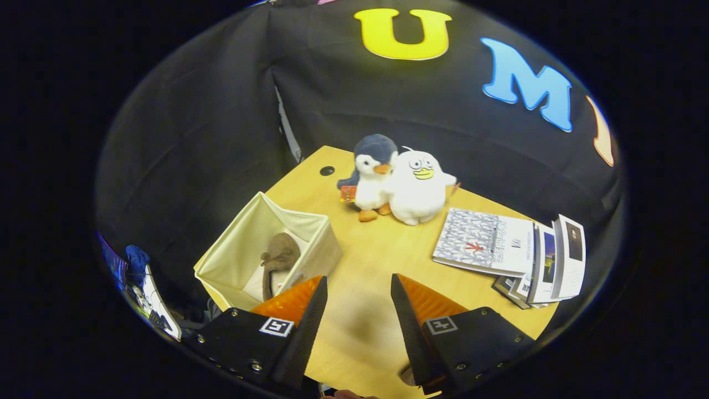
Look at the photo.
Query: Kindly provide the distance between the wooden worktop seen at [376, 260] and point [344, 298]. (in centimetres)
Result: Roughly 13.2 centimetres.
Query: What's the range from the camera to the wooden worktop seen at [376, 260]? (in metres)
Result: Its depth is about 0.425 metres.
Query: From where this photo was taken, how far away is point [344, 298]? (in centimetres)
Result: 36.7 centimetres or so.
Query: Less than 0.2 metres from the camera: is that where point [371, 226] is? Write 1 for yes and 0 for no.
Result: 0
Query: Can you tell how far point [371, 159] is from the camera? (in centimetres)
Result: Estimated at 37.1 centimetres.
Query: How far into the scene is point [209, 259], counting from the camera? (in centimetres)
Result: I'd estimate 28.1 centimetres.
